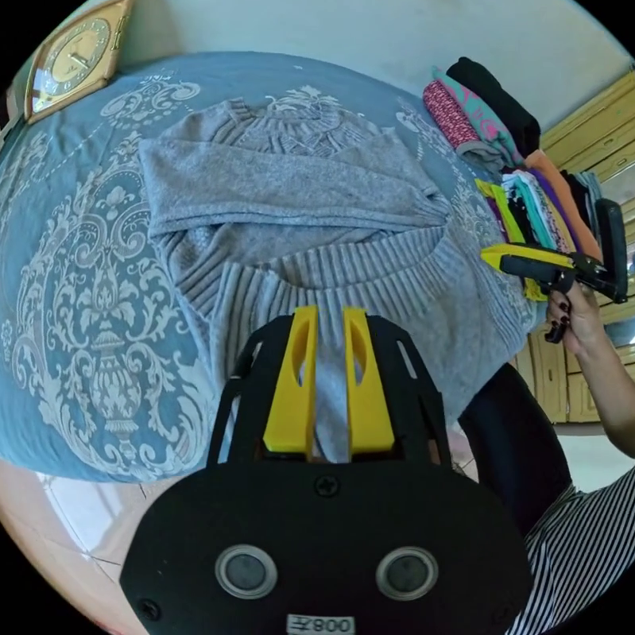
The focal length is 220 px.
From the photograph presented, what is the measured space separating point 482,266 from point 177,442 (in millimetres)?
639

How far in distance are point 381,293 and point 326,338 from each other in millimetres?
107

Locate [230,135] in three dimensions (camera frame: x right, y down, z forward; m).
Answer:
(-0.154, -0.313, 0.293)

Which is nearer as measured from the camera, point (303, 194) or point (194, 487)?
point (194, 487)

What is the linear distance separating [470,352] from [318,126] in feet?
1.728

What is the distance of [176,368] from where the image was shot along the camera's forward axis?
22.1cm

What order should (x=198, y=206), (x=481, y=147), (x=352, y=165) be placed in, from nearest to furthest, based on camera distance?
(x=198, y=206) → (x=352, y=165) → (x=481, y=147)

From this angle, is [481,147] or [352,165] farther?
[481,147]

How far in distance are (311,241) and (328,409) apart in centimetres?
21.0

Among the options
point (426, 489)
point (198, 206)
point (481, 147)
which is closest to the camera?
point (426, 489)

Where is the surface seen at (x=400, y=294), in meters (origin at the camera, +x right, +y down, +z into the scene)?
(0.119, -0.034, 0.308)

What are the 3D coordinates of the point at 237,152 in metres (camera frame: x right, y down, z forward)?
(-0.130, -0.260, 0.285)

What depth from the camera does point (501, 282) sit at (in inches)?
17.86

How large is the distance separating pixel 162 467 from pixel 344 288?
318 mm

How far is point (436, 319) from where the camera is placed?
0.315 m

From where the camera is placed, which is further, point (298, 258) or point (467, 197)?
point (467, 197)

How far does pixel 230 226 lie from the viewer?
25.5cm

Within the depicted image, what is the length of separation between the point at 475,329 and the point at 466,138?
716mm

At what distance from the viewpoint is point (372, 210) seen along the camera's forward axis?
1.048ft

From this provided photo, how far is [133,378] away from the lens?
0.200 metres

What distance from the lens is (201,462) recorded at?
0.655ft

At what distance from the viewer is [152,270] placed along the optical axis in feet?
0.771

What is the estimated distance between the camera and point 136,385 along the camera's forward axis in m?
0.199
